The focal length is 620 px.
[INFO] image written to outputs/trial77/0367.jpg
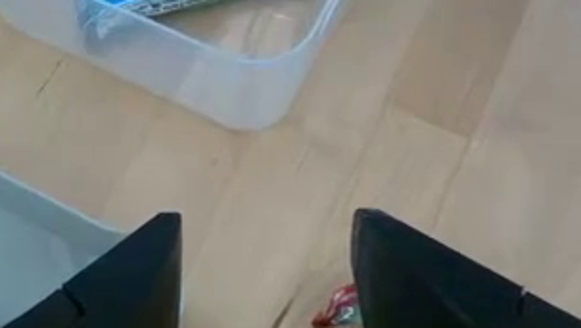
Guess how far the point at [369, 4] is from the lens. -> 35.3 cm.
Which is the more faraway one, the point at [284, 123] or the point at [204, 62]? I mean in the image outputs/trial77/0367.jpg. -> The point at [284, 123].
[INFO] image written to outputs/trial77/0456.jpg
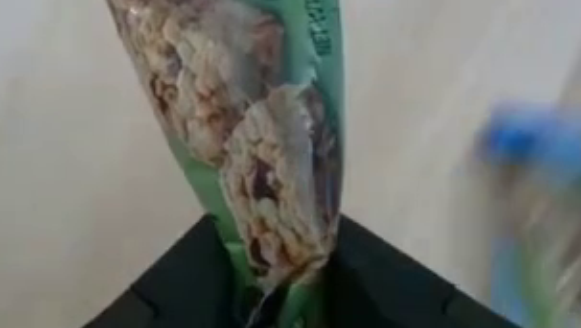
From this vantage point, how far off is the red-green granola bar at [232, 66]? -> 8.7 cm.
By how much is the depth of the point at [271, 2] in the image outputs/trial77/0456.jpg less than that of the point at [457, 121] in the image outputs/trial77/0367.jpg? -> 24.2 cm.
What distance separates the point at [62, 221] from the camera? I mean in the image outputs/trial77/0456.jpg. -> 15.0 cm.
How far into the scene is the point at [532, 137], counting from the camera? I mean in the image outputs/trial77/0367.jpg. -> 33.0 cm.
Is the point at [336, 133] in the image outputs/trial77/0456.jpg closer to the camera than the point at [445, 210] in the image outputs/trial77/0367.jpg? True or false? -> True.
